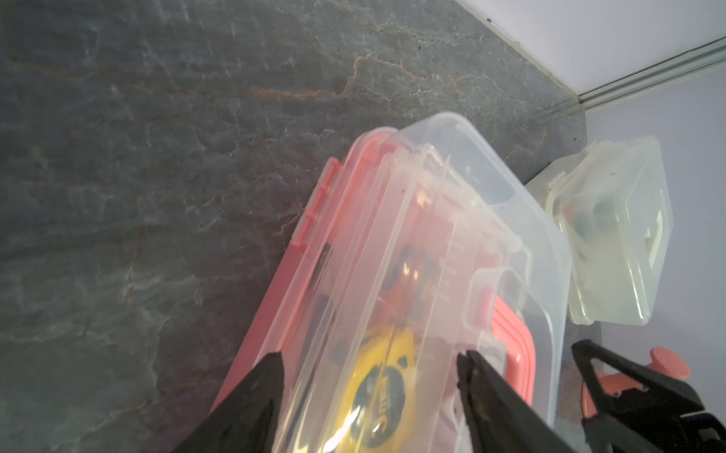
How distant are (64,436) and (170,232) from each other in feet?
0.335

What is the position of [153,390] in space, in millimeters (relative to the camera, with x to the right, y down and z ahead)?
(-121, 89, 144)

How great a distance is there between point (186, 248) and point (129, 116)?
3.05 inches

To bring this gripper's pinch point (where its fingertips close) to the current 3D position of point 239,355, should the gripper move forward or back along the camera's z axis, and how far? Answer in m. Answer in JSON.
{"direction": "forward", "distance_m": 0.073}

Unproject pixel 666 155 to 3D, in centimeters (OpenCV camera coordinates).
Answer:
(59.7, -12.6, 50.3)

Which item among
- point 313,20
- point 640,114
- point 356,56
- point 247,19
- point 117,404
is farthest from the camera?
point 640,114

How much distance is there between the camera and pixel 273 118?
19.1 cm

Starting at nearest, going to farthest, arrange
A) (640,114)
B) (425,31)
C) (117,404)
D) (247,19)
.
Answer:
(117,404), (247,19), (425,31), (640,114)

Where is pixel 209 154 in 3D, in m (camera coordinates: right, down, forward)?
(-0.103, -0.042, 0.167)

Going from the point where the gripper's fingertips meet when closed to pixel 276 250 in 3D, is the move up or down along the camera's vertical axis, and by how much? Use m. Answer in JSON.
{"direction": "up", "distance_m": 0.032}

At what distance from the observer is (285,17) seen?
202 mm

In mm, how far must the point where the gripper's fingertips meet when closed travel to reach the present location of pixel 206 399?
128

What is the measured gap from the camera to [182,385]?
5.94 inches

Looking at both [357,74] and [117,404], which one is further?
[357,74]

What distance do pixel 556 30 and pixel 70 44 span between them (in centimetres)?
60.3

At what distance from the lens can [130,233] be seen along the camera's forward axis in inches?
5.65

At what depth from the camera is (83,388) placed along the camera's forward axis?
13.0 centimetres

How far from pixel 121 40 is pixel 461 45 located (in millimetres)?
343

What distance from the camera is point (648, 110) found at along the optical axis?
1.744ft

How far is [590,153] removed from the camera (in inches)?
14.61

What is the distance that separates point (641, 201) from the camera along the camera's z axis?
271 millimetres

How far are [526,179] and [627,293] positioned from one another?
197 mm

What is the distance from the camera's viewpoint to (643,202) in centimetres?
27.7

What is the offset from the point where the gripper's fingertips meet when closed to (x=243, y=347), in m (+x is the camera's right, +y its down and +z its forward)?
(-0.082, 0.027, 0.074)

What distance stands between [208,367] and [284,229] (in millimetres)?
94

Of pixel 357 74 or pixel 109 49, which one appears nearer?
pixel 109 49

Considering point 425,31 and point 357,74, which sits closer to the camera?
point 357,74
